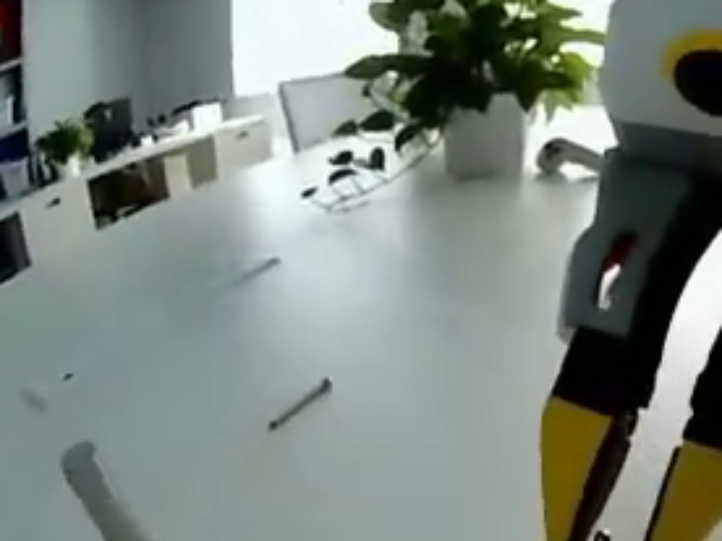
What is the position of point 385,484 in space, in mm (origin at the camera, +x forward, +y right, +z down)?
(249, 8, 99)

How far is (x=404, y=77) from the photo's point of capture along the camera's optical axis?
2.627 ft

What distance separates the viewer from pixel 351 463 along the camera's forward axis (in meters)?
0.268

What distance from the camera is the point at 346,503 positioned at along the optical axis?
24.2cm

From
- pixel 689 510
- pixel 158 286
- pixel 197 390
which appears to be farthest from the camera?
pixel 158 286

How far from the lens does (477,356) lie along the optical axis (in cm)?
34.2

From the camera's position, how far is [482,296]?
16.72 inches

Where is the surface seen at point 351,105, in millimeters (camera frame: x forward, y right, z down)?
(1760, -60, -528)

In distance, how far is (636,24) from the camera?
4.42 inches

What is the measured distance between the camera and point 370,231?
2.066 feet

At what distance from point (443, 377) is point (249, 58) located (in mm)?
4154

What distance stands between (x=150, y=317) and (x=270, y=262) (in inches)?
5.50

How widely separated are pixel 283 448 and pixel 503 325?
0.176m

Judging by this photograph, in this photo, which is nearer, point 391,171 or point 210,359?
point 210,359

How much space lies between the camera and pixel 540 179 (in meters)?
0.783

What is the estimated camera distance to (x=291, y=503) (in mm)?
250

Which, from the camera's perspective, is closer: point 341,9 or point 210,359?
point 210,359

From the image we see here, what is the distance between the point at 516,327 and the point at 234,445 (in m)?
0.203

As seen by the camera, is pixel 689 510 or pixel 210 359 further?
pixel 210 359

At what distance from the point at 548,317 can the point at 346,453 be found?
0.601 ft

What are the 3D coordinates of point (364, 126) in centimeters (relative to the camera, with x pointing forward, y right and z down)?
(79.4, -0.5, -20.7)

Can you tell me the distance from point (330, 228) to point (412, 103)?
24.8 centimetres

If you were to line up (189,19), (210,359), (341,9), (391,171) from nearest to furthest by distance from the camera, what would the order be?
1. (210,359)
2. (391,171)
3. (341,9)
4. (189,19)
